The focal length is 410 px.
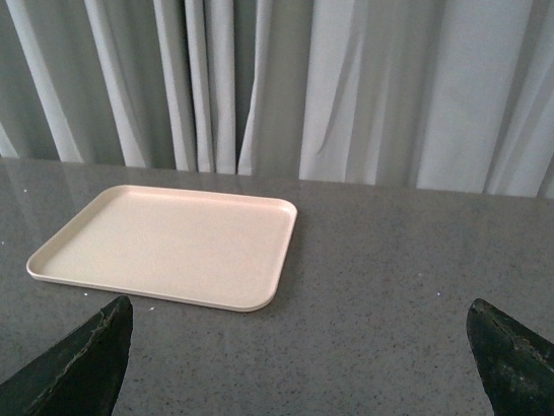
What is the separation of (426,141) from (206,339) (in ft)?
1.434

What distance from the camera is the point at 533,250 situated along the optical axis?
20.40 inches

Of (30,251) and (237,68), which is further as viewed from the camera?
(237,68)

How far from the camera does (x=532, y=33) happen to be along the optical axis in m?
0.505

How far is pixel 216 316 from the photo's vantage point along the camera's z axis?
41.9cm

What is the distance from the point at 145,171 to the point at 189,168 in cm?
7.9

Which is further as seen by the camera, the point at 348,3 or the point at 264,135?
the point at 264,135

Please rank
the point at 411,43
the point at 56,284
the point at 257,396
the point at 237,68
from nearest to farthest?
1. the point at 257,396
2. the point at 56,284
3. the point at 411,43
4. the point at 237,68

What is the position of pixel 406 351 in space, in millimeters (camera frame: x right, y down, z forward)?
(123, 137, 382)

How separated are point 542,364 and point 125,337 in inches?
3.42

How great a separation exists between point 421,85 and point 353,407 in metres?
0.455

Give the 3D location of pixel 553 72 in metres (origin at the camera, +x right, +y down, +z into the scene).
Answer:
(0.345, -0.169, 0.513)

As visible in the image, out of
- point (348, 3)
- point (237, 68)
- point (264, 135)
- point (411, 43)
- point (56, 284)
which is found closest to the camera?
point (56, 284)

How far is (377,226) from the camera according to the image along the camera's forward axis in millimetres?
567

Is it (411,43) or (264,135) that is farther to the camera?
(264,135)

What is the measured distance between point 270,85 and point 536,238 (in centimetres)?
42.9

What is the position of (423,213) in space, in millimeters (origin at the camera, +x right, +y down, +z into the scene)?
(215, 8, 597)

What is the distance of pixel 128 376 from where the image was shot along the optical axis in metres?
0.357

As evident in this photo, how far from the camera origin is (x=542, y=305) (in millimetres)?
433

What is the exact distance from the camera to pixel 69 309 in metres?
0.426

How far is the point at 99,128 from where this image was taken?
74.1 cm

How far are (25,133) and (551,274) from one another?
2.918 feet

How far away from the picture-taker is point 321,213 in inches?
23.46
